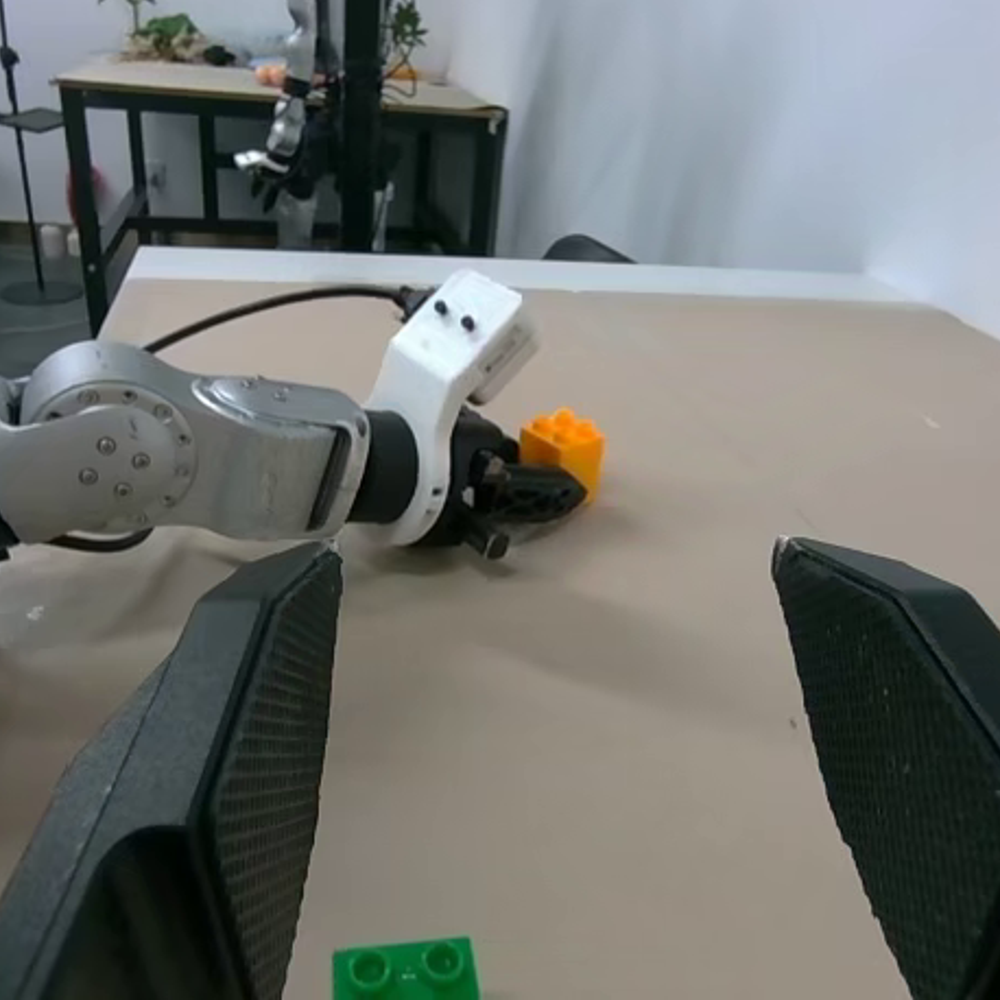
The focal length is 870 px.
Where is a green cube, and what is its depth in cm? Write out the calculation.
Pixel: (415, 968)
Opposite edges: (332, 969), (474, 969)
Span in the image = 474 − 332 = 142 px
True span ≈ 3.0 cm
Distance from the camera = focal length × true span ÷ span in the image = 870 × 3.0 ÷ 142 = 18.4 cm
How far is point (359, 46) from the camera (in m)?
1.290
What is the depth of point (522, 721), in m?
0.298
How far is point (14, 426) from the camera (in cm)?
26.3
